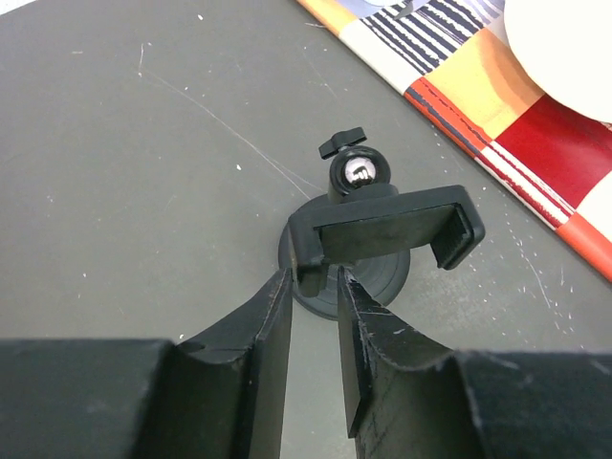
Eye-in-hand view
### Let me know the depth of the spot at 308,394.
30.1 centimetres.

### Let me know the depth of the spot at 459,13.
38.6 centimetres.

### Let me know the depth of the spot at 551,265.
32.0 centimetres.

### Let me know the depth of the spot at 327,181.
34.9 centimetres.

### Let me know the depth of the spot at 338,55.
38.6 centimetres.

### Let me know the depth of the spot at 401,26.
38.7 centimetres.

